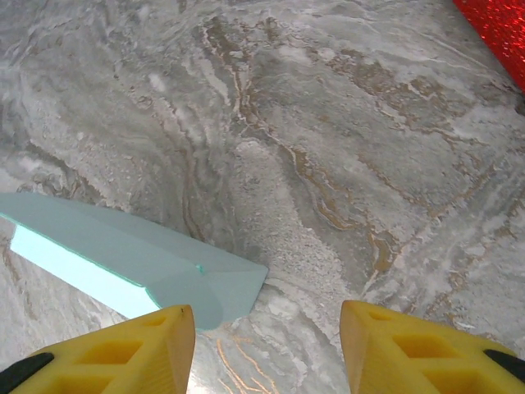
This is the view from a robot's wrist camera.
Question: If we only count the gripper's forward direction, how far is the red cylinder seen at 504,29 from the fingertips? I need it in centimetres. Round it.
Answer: Roughly 18 centimetres.

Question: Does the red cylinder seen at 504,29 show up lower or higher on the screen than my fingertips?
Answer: Higher.

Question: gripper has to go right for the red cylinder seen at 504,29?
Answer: Yes

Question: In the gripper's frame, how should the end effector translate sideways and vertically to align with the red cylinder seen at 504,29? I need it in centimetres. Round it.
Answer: 17 centimetres right and 8 centimetres up.

